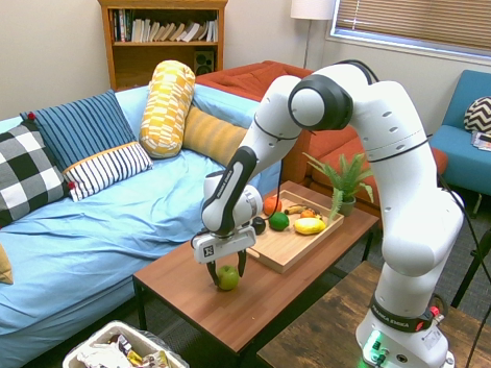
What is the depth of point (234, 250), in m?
1.24
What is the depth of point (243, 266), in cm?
128.7
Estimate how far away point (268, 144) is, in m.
0.92
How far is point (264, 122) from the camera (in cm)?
91.0
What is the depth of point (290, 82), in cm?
86.1
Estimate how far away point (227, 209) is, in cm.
100.8
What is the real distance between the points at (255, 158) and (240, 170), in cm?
4.6
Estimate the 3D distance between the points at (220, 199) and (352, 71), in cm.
40.4
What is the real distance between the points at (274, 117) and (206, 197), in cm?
33.9
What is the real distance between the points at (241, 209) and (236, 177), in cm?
11.3
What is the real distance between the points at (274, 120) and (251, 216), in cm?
28.7
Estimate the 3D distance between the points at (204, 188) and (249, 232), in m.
0.21
